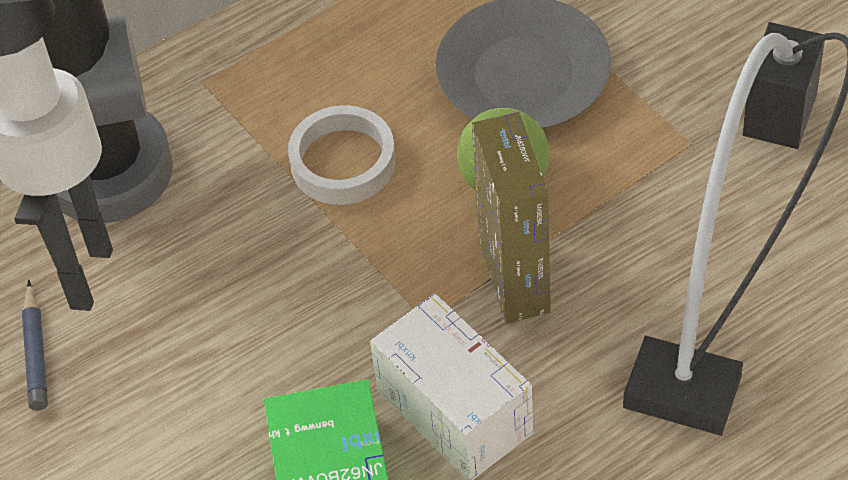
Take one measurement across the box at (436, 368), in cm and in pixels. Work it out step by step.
True size ≈ 14.2 cm
Opposite edges: (392, 324), (514, 446)
Apparent size = √((514 - 392)² + (446 - 324)²) = 173 px
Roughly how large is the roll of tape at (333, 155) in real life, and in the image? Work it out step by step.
True size ≈ 9.3 cm
Opposite edges: (290, 162), (393, 147)
Apparent size = √((393 - 290)² + (162 - 147)²) = 104 px
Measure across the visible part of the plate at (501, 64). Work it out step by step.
True size ≈ 16.1 cm
Opposite edges: (436, 64), (610, 64)
Apparent size = 610 - 436 = 174 px
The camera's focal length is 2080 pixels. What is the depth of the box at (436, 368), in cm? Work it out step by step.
Distance from the camera = focal length × true size / apparent size = 2080 × 14.2 / 173 = 170.7 cm
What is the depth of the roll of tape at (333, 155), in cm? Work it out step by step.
Distance from the camera = focal length × true size / apparent size = 2080 × 9.3 / 104 = 186.0 cm
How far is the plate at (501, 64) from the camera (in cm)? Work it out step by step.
Distance from the camera = focal length × true size / apparent size = 2080 × 16.1 / 174 = 192.5 cm
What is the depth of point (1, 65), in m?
1.316
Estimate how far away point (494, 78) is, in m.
1.932
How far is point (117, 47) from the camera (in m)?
1.751
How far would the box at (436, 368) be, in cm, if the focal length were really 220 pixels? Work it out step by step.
Distance from the camera = focal length × true size / apparent size = 220 × 14.2 / 173 = 18.1 cm
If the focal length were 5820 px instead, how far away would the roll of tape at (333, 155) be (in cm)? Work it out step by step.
Distance from the camera = focal length × true size / apparent size = 5820 × 9.3 / 104 = 520.4 cm
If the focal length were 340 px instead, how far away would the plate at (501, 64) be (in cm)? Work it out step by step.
Distance from the camera = focal length × true size / apparent size = 340 × 16.1 / 174 = 31.5 cm
